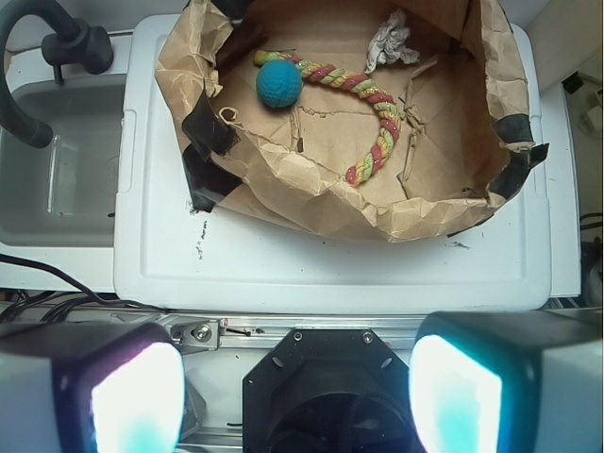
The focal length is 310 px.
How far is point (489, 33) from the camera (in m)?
0.197
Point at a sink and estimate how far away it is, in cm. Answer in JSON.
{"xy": [57, 161], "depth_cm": 30.7}
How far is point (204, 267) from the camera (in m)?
0.288
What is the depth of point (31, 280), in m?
0.295
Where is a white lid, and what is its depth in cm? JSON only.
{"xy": [320, 270], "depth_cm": 28.6}
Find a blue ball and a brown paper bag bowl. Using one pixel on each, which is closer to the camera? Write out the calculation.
Blue ball: pixel (279, 84), depth ≈ 27.6 cm
Brown paper bag bowl: pixel (283, 198), depth ≈ 20.1 cm
Comparison: 20.1 < 27.6
Closer to the camera: brown paper bag bowl
